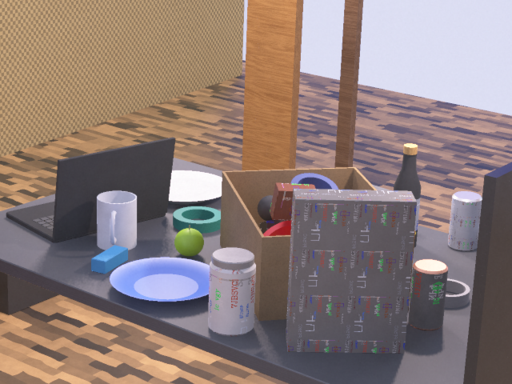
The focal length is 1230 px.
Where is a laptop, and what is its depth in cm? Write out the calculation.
Location: (97, 178)
Opposite edges: (6, 213), (171, 173)
Span in the image = sqrt((171 - 6)**2 + (213 - 173)**2) = 170 px
Real span ~ 38.8 cm
Distance = focal length * real span / span in the image = 1230 * 38.8 / 170 = 280.7 cm
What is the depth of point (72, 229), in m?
2.687
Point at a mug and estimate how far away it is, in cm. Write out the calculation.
Location: (116, 219)
Opposite edges: (97, 220), (136, 220)
Span in the image = 136 - 97 = 39 px
Real span ~ 8.4 cm
Distance = focal length * real span / span in the image = 1230 * 8.4 / 39 = 264.9 cm
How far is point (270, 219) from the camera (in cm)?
261.9
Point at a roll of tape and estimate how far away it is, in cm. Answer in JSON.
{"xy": [198, 214], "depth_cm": 284.8}
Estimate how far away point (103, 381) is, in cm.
395.1
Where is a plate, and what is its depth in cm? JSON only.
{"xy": [162, 279], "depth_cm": 249.4}
